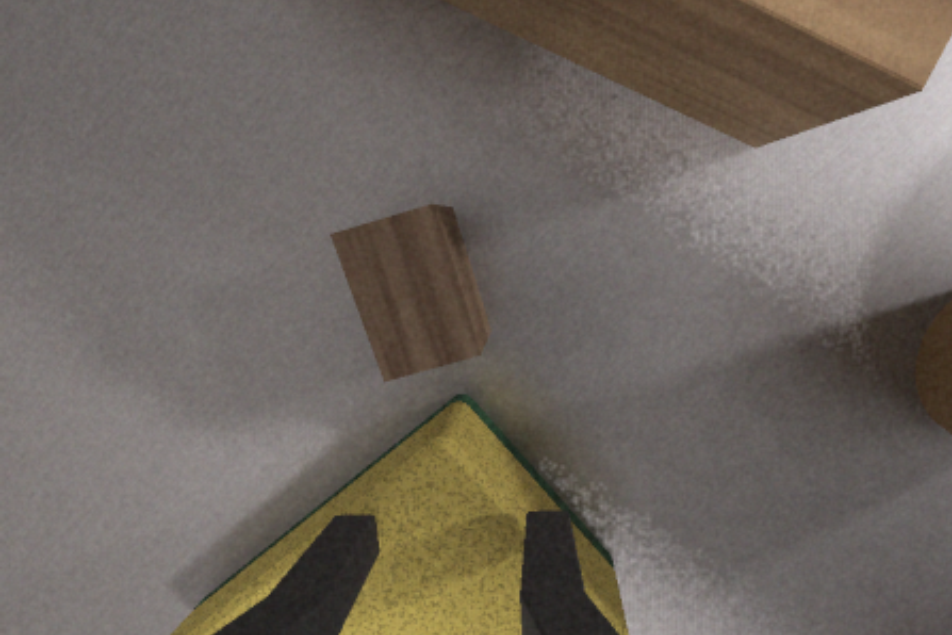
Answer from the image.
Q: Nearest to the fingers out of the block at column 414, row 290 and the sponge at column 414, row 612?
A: the sponge
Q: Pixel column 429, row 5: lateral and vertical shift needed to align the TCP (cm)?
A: left: 0.8 centimeters and up: 11.1 centimeters
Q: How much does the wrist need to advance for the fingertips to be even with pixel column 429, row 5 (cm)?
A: 4.3 centimeters
